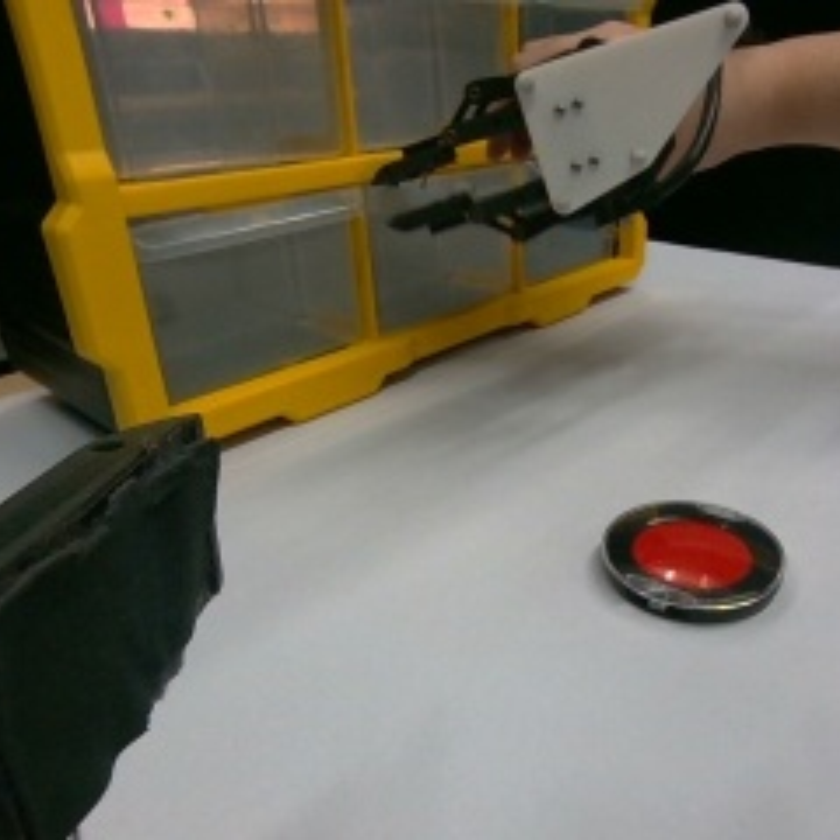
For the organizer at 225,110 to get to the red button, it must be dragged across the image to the right.
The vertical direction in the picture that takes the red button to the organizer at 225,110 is up.
